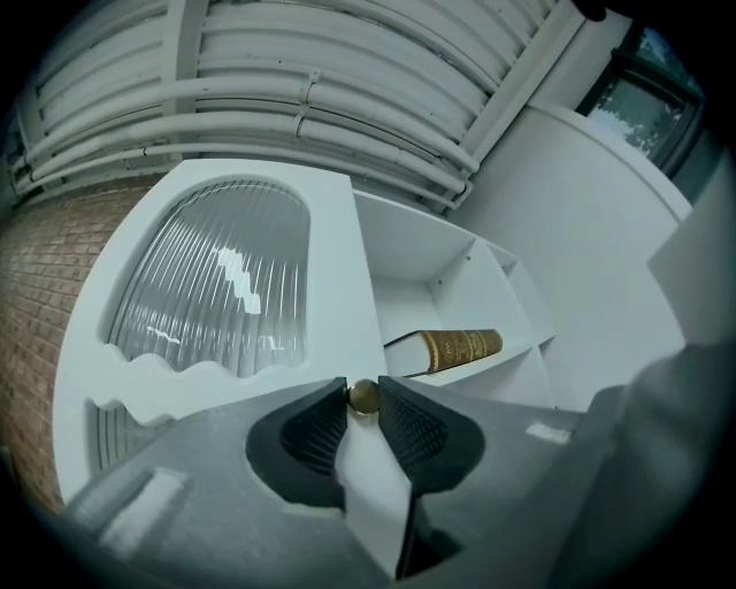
distance camera to the knob:
106 millimeters
farther target (the spot at (228, 153), the spot at (437, 255)):
the spot at (228, 153)
